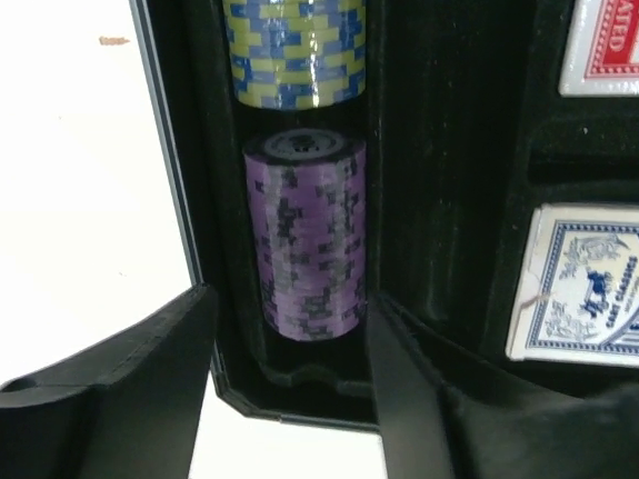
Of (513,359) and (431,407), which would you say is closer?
(431,407)

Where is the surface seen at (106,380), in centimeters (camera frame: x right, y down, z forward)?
(-3.4, 2.2, 7.4)

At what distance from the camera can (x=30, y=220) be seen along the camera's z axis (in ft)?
0.754

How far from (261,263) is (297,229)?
24mm

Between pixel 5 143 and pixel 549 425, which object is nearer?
pixel 549 425

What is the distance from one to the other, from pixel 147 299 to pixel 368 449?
5.99 inches

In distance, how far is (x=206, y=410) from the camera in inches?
11.22

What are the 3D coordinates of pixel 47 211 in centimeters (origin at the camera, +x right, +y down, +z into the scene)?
(-13.0, -1.3, 22.5)

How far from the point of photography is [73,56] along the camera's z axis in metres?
0.182

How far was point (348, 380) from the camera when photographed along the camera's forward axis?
19.5 cm

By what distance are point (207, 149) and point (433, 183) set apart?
76mm

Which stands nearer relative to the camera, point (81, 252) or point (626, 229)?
point (626, 229)

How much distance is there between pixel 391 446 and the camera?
0.326ft

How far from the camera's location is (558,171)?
15.3 centimetres

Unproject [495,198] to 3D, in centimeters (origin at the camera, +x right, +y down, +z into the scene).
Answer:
(5.8, -1.4, 16.0)

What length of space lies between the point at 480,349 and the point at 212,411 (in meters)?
0.169

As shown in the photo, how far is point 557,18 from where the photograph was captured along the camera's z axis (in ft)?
0.421

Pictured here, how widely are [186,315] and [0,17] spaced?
0.152 meters

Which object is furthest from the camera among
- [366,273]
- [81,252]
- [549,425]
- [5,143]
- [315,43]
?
[81,252]

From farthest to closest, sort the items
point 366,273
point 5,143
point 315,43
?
point 5,143, point 366,273, point 315,43

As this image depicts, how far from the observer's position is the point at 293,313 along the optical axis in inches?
6.62

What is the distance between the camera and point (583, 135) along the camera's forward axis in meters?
0.146
